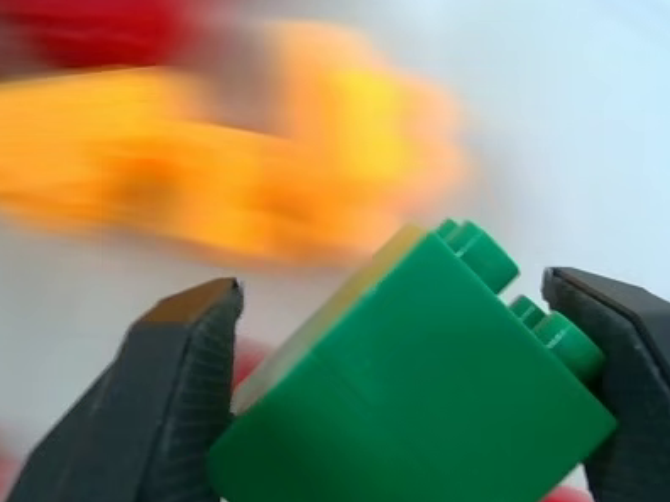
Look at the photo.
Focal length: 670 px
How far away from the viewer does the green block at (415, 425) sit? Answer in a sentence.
Its depth is about 7.9 centimetres.

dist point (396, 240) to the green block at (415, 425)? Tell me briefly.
Around 2.6 centimetres.

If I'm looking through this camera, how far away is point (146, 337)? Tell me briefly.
Roughly 7.9 centimetres from the viewpoint.

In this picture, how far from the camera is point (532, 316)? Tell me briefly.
Estimated at 8.3 centimetres.

